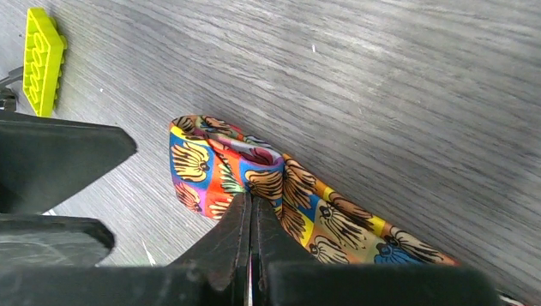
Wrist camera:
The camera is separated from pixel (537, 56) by 8.4 cm.
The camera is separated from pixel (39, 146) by 15.4 cm.
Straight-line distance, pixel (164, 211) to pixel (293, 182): 12.5 cm.
